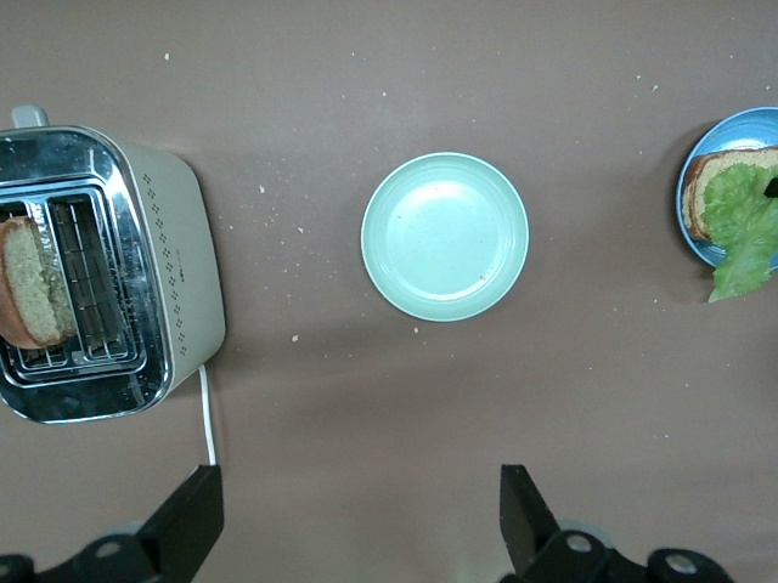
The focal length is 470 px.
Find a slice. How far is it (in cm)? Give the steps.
Location: (37, 315)
Endpoints: (37, 233), (37, 347)
Apparent size = 347 − 233 = 114 px
Real size ≈ 9.3 cm
Depth = focal length × real size / apparent size = 470 × 9.3 / 114 = 38.3 cm
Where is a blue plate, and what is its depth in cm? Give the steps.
Location: (444, 225)
Endpoints: (444, 153), (444, 321)
Apparent size = 321 − 153 = 168 px
Real size ≈ 19.8 cm
Depth = focal length × real size / apparent size = 470 × 19.8 / 168 = 55.4 cm
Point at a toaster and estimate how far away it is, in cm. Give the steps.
Location: (114, 207)
Endpoints: (112, 139), (112, 417)
Apparent size = 417 − 139 = 278 px
Real size ≈ 23.6 cm
Depth = focal length × real size / apparent size = 470 × 23.6 / 278 = 39.9 cm
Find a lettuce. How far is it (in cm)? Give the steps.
Location: (742, 218)
Endpoints: (740, 164), (740, 294)
Apparent size = 294 − 164 = 130 px
Real size ≈ 15.6 cm
Depth = focal length × real size / apparent size = 470 × 15.6 / 130 = 56.4 cm
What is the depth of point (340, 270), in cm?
57.7
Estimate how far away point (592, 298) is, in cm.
60.0
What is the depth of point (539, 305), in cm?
59.8
